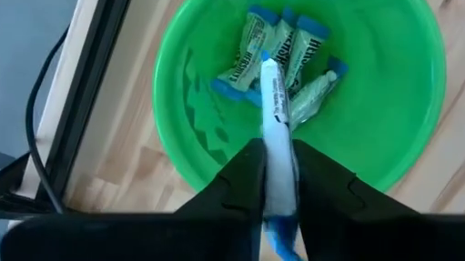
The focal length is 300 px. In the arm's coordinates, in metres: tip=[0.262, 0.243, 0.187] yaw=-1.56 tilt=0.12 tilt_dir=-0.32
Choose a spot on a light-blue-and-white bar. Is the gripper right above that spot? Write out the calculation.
Light-blue-and-white bar: at (274, 124)
Spot straight below the gripper: (278, 151)
Gap right in the image: about -0.002 m
Gap up in the image: about 0.012 m
Image right, in the arm's axes = (cos(yaw), sin(yaw)) = (cos(-1.56), sin(-1.56)) = (0.011, -1.000)
Image up, in the arm's axes = (-sin(yaw), cos(yaw)) = (1.000, 0.011)
Move = gap right * image right + gap up * image up = -0.002 * (0.011, -1.000) + 0.012 * (1.000, 0.011) = (0.012, 0.002) m
Goal = tip + move = (0.262, 0.243) + (0.012, 0.002) = (0.274, 0.245) m
Length of the move = sqrt(0.012^2 + 0.002^2) = 0.012 m
Lined up (within 0.02 m)? 0.012 < 0.02, so yes
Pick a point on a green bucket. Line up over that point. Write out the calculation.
Green bucket: at (308, 70)
Spot straight below the gripper: (278, 151)
Gap right in the image: about 0.050 m
Gap up in the image: about 0.005 m
Image right, in the arm's axes = (cos(yaw), sin(yaw)) = (cos(-1.56), sin(-1.56)) = (0.011, -1.000)
Image up, in the arm's axes = (-sin(yaw), cos(yaw)) = (1.000, 0.011)
Move = gap right * image right + gap up * image up = 0.050 * (0.011, -1.000) + 0.005 * (1.000, 0.011) = (0.006, -0.050) m
Goal = tip + move = (0.262, 0.243) + (0.006, -0.050) = (0.268, 0.193) m
Length of the move = sqrt(0.006^2 + (-0.050)^2) = 0.050 m
Lined up already (within 0.02 m)? 0.050 >= 0.02, so no
